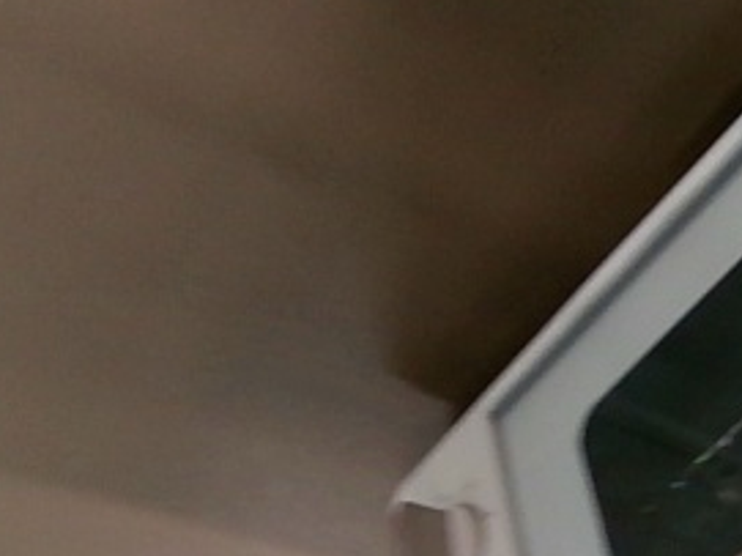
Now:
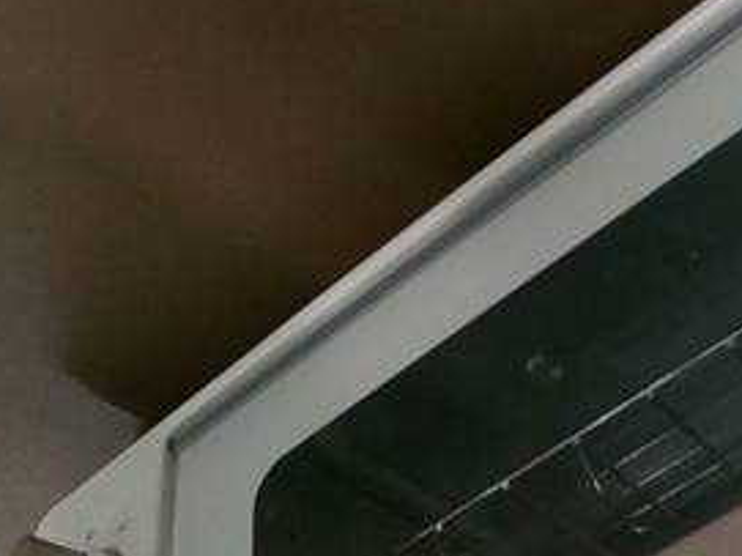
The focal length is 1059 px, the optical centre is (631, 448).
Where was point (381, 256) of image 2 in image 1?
[642, 231]
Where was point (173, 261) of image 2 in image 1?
[472, 269]
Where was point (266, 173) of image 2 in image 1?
[538, 183]
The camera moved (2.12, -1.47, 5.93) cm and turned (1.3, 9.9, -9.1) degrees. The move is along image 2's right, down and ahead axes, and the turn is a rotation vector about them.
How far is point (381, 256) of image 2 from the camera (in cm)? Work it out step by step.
Match in image 1: (642, 231)
Lens distortion: small
Without the rotation = (642, 231) rotated by (-1.3, -9.9, 9.1) degrees = (491, 244)
Parallax in x = 491 - 381 = 110 px
Pixels from centre = 491 - 631 = -140 px
Depth = (focal length × move right - pixels from centre × move ahead) / parallax = (1059 × 2.12 - (-140) × 5.93) / 110 = (2245.08 - (-830.2)) / 110 = 3075.28 / 110 = 28.0 cm
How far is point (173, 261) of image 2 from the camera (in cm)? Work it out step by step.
Match in image 1: (472, 269)
Lens distortion: small
Without the rotation = (472, 269) rotated by (-1.3, -9.9, 9.1) degrees = (310, 248)
Parallax in x = 310 - 173 = 137 px
Pixels from centre = 310 - 631 = -321 px
Depth = (focal length × move right - pixels from centre × move ahead) / parallax = (1059 × 2.12 - (-321) × 5.93) / 137 = (2245.08 - (-1903.53)) / 137 = 4148.61 / 137 = 30.3 cm
